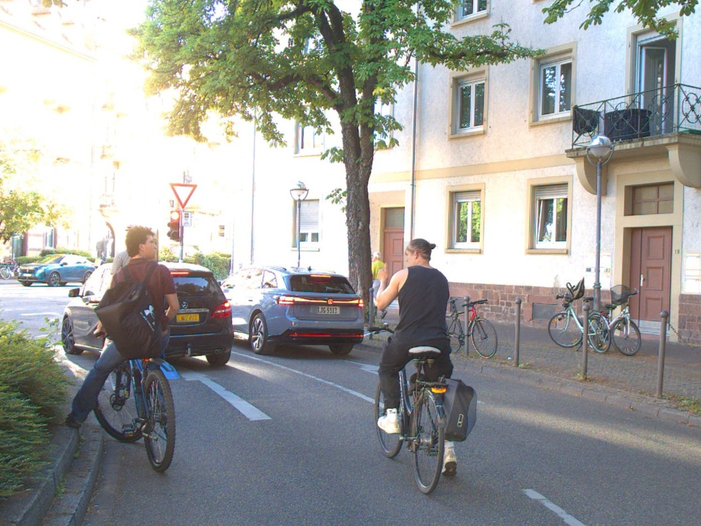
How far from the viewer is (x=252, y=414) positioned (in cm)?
860

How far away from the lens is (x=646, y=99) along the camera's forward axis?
1797cm

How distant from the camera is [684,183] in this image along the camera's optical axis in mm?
16164

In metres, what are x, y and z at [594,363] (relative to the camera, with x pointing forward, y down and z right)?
(12.87, 1.55, 3.95)

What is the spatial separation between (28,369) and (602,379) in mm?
7859

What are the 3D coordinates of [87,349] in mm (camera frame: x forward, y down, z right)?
(13216, 1328, -4215)

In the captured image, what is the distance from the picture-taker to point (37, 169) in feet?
164

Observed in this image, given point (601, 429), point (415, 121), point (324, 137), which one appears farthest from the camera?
point (324, 137)

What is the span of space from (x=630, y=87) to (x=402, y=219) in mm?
9989

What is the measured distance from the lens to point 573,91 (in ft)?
62.4

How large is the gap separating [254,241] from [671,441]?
22082 millimetres

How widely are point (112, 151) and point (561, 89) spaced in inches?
1976

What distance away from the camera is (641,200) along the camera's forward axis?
17.5 meters

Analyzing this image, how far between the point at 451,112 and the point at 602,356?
1056 centimetres

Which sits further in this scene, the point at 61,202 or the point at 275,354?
the point at 61,202

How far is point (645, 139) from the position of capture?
15892 millimetres

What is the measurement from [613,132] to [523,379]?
716cm

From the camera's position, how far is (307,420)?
27.1 ft

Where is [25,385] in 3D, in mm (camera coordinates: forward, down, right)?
(5974, 842, -2346)

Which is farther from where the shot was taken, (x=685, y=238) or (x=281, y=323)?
(x=685, y=238)

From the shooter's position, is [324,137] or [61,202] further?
[61,202]

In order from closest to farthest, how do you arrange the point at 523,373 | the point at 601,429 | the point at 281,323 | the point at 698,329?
the point at 601,429 → the point at 523,373 → the point at 281,323 → the point at 698,329

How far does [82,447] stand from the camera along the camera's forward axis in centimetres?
649
